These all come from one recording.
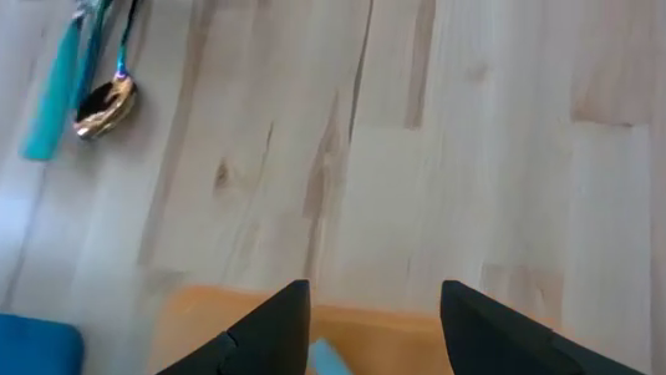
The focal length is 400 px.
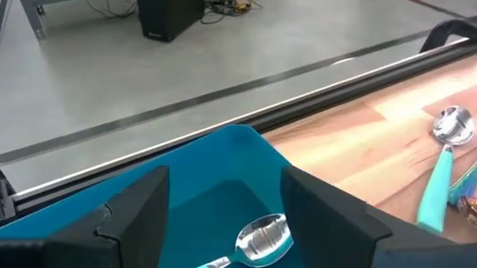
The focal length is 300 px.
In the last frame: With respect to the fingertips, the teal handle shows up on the right side of the frame.
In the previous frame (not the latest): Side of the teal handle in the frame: left.
